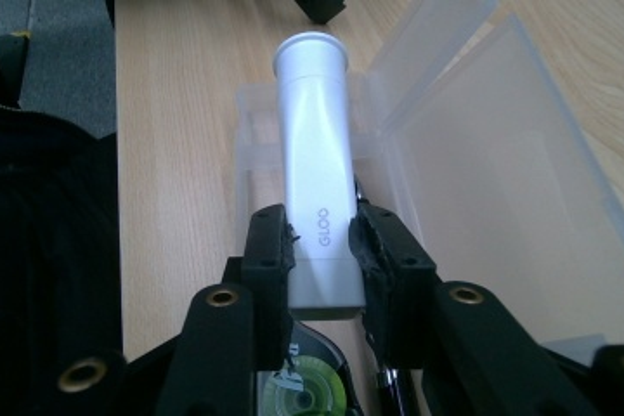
[request] Check whether the width of the white glue stick is under 0.8cm.
[reply] Nope
[request] Find the distance between the white glue stick and the camera.
[reply] 11.3cm
[request] Estimate the distance from the camera to the green-and-white tape dispenser.
[reply] 13.9cm
